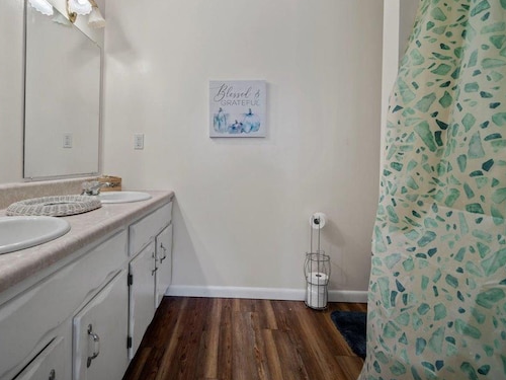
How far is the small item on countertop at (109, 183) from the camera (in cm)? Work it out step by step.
Opposite edges: (97, 180), (121, 180)
Real span ≈ 17.4 cm
Span in the image = 121 − 97 = 24 px
Focal length ≈ 240 px
Distance from the camera = focal length × real span / span in the image = 240 × 17.4 / 24 = 174.0 cm
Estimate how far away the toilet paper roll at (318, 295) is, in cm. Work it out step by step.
Opposite edges: (316, 285), (316, 309)
Real span ≈ 17.3 cm
Span in the image = 309 − 285 = 24 px
Distance from the camera = focal length × real span / span in the image = 240 × 17.3 / 24 = 173.0 cm
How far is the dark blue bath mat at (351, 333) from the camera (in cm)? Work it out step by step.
Opposite edges: (358, 311), (358, 356)
Real span ≈ 28.6 cm
Span in the image = 356 − 311 = 45 px
Distance from the camera = focal length × real span / span in the image = 240 × 28.6 / 45 = 152.5 cm
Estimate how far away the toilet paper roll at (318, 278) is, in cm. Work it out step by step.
Opposite edges: (307, 276), (328, 279)
Real span ≈ 15.1 cm
Span in the image = √((328 − 307)² + (279 − 276)²) = 21 px
Distance from the camera = focal length × real span / span in the image = 240 × 15.1 / 21 = 172.6 cm
